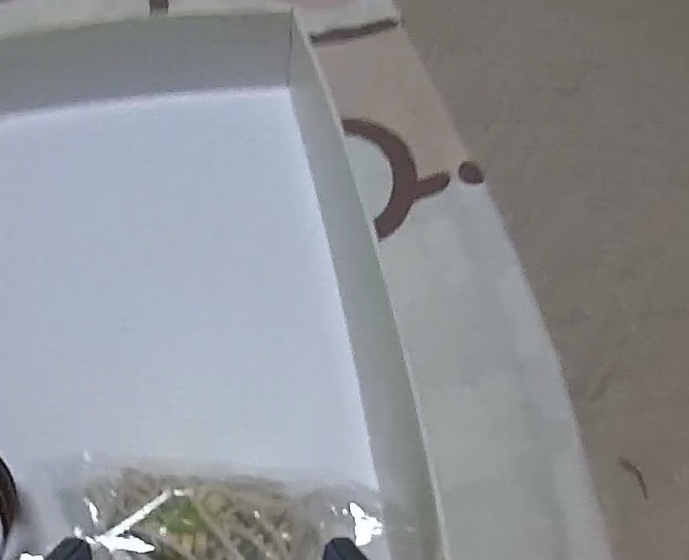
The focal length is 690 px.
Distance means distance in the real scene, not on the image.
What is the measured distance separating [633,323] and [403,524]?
0.170 m

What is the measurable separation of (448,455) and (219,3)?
316mm

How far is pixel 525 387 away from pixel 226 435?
0.112 metres

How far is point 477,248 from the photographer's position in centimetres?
28.6

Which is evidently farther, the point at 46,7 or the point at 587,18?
the point at 587,18

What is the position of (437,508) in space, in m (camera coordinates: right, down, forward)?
(0.028, 0.063, 0.186)

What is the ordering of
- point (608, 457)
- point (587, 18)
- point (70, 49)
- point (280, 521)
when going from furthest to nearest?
point (587, 18)
point (70, 49)
point (608, 457)
point (280, 521)

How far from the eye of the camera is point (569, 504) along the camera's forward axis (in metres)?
0.225

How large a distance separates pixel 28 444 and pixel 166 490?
0.200 ft

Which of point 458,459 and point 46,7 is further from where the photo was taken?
point 46,7

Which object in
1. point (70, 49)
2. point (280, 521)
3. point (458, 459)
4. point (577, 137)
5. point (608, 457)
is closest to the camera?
point (280, 521)

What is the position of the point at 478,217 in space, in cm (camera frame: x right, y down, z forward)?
(5.8, -2.8, 29.5)

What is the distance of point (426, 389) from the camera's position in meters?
0.250

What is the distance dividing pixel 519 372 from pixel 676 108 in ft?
0.961

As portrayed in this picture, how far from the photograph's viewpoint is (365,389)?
25.5 centimetres

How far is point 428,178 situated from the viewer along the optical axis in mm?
310

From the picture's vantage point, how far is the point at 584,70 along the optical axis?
44.0cm

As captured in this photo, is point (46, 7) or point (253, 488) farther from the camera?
point (46, 7)

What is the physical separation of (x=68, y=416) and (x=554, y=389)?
18.1cm

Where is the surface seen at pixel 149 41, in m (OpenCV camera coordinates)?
(-0.093, -0.124, 0.326)

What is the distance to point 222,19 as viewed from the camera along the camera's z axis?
32.7cm

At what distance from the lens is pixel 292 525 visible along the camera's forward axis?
203 mm

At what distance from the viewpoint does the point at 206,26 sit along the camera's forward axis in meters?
0.327
